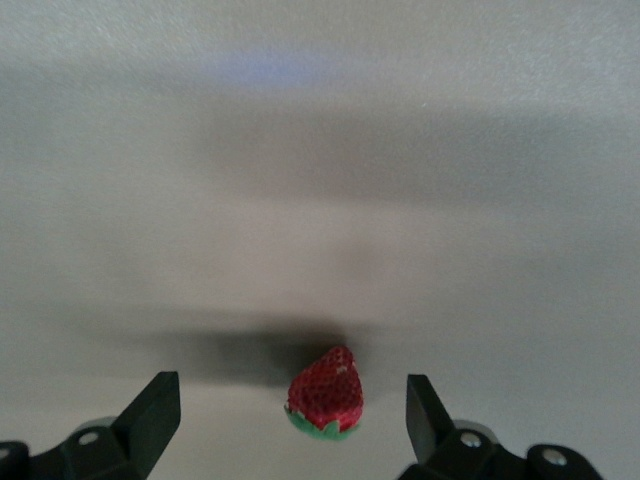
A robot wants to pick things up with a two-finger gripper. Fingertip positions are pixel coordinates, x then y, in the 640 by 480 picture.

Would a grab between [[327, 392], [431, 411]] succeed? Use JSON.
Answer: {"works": false, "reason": "finger_hits_object"}

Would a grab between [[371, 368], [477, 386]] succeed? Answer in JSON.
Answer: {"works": false, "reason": "finger_hits_object"}

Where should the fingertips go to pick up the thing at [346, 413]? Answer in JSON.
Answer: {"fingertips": [[260, 381], [385, 372]]}

